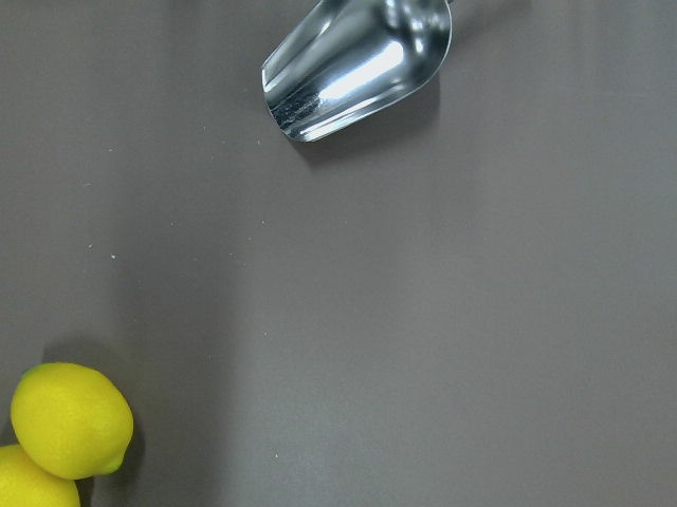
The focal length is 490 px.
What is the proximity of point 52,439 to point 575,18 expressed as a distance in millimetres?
494

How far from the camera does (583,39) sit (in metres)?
0.39

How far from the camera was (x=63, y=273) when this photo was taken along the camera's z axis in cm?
37.8

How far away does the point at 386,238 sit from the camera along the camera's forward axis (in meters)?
0.38

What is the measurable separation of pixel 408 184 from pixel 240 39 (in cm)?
17.6

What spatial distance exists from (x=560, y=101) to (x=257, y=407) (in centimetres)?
33.9

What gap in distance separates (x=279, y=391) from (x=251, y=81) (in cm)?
24.4

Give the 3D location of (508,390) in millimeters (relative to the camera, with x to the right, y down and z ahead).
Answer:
(131, 108, 382)

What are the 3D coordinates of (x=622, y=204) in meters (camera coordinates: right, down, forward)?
(0.225, -0.038, 0.388)

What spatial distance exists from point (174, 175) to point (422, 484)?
308mm

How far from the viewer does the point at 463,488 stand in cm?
37.9

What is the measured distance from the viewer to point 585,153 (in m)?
0.39

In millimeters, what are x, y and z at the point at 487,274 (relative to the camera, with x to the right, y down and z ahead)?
(116, 17, 384)

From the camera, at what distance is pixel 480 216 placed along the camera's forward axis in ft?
1.26

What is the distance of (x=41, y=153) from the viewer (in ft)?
1.25

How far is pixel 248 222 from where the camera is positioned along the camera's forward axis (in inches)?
15.05

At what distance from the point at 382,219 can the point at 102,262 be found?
22.0 cm

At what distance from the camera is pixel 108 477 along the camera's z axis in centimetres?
37.4
